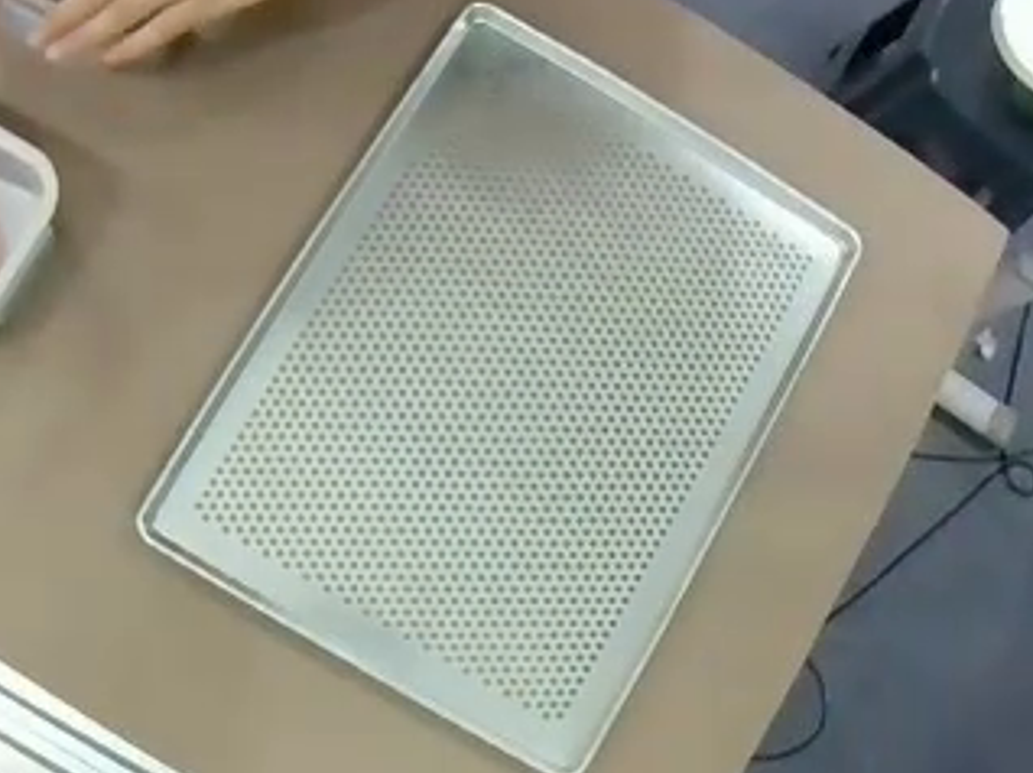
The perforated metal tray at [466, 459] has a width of 12.1 inches.
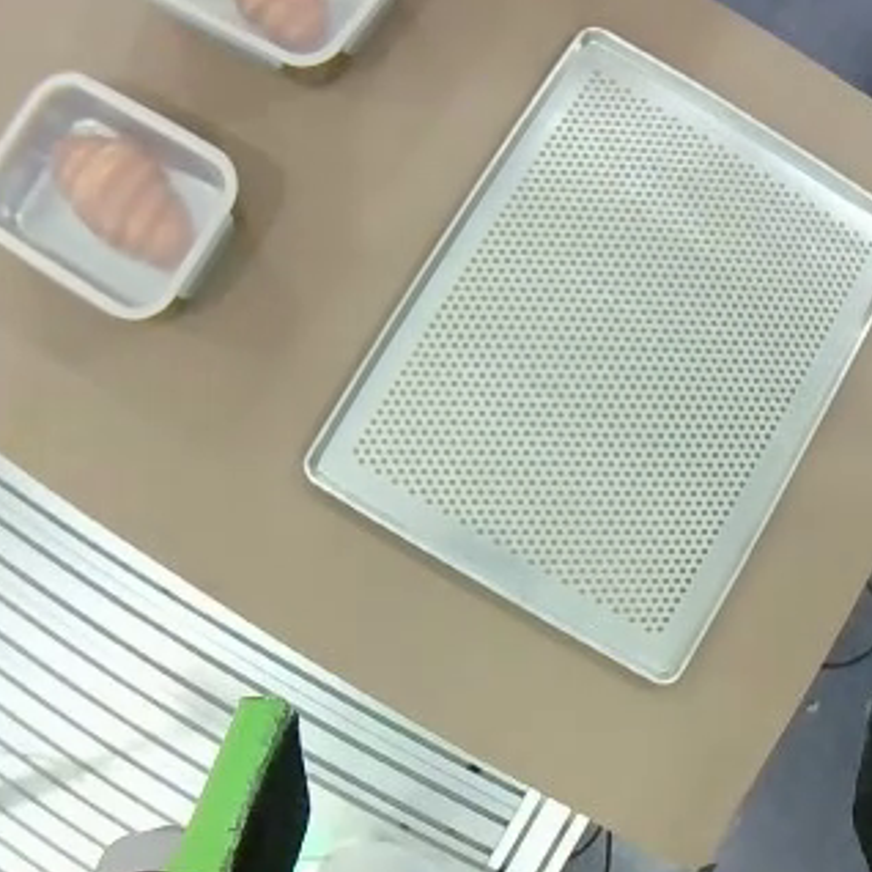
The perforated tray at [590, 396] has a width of 12.1 inches.
